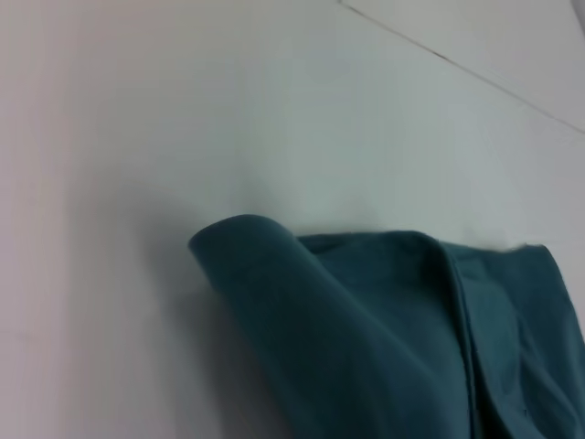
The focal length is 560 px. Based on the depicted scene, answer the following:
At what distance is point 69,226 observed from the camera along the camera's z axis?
0.677 feet

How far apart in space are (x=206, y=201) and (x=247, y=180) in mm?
29

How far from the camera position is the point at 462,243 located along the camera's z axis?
1.252ft

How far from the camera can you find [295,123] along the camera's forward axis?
313 millimetres

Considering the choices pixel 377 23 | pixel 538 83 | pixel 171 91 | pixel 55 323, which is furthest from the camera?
pixel 538 83

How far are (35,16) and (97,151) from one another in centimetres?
6.1

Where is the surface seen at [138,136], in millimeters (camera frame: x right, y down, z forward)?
(-64, -37, 240)

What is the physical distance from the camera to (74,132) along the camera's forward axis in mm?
222

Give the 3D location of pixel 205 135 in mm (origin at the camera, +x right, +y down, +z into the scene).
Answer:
(-39, -42, 265)

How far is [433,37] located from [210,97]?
0.276m

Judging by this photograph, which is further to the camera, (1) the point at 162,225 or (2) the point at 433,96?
(2) the point at 433,96

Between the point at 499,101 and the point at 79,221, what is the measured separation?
0.433 m

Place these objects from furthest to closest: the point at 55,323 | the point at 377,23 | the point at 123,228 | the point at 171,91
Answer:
the point at 377,23, the point at 171,91, the point at 123,228, the point at 55,323

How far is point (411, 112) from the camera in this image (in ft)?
1.330

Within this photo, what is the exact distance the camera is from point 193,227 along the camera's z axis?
0.793 ft

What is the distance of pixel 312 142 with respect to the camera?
0.317m

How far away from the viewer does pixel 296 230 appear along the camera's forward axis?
28.2 centimetres

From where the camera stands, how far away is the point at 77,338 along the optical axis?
19.4 cm

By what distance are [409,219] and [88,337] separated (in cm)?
21.7

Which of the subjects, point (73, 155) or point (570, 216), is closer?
point (73, 155)

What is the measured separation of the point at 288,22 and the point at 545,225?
0.955 ft

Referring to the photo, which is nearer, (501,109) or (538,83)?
(501,109)

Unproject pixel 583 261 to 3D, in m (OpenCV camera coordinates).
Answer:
(0.270, 0.034, 0.512)
